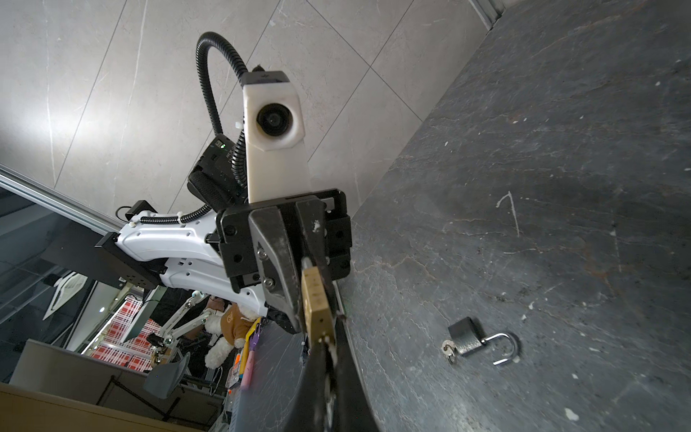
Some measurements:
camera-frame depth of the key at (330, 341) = 9 cm.
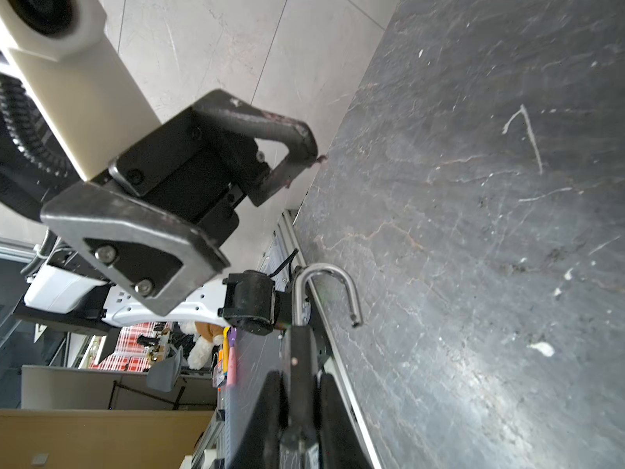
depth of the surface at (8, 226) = 55 cm.
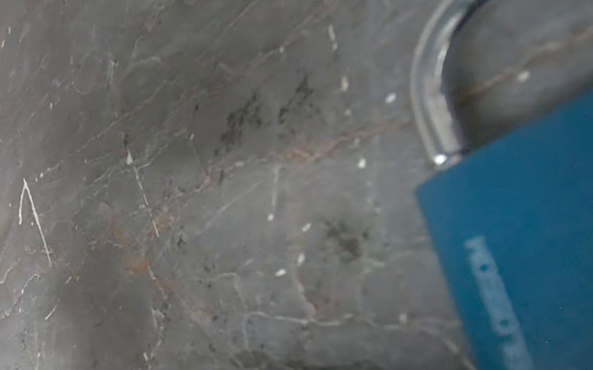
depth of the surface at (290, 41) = 12 cm.
